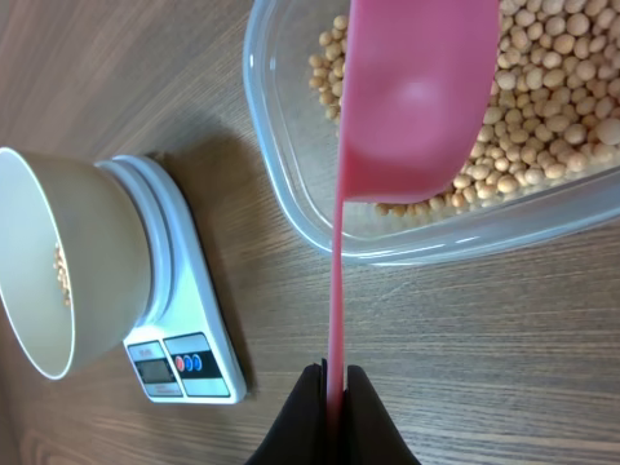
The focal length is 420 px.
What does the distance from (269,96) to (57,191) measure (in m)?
0.169

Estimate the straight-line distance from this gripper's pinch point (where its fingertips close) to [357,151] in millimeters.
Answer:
54

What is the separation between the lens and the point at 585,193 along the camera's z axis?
0.339 ft

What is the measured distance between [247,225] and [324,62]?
0.485 feet

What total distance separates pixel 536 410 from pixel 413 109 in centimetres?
16.4

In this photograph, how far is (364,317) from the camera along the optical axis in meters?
0.244

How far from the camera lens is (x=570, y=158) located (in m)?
0.127

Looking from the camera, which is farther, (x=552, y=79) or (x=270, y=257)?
(x=270, y=257)

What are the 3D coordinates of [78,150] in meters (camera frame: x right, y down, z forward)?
(-0.250, -0.089, 0.467)

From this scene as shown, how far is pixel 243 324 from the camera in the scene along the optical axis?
32.2cm

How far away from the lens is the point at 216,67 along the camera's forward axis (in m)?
0.295

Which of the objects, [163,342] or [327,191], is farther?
[163,342]

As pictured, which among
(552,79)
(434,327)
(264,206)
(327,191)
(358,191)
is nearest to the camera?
(358,191)

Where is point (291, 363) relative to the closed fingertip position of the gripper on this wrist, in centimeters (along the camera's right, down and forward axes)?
(-1.8, 5.7, 19.8)

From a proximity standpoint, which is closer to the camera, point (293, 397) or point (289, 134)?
point (293, 397)

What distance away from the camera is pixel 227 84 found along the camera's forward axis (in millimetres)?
289

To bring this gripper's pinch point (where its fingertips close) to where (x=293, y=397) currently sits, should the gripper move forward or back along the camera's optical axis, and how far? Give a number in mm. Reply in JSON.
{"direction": "back", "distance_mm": 19}

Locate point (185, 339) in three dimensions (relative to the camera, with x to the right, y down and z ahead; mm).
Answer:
(-99, 85, 340)

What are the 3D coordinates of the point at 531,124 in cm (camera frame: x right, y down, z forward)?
(7.9, -3.9, 14.4)

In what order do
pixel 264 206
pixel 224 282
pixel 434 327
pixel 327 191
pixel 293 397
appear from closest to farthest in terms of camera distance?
pixel 293 397, pixel 327 191, pixel 434 327, pixel 264 206, pixel 224 282

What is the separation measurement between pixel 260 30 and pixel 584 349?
0.186 metres

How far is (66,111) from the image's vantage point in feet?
1.552

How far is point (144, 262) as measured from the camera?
305 mm

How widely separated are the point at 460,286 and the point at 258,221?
145 mm

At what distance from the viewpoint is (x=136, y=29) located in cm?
35.4

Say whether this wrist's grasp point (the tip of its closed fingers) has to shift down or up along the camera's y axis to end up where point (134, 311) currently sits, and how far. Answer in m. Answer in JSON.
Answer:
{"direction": "down", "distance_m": 0.022}

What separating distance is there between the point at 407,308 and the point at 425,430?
70mm
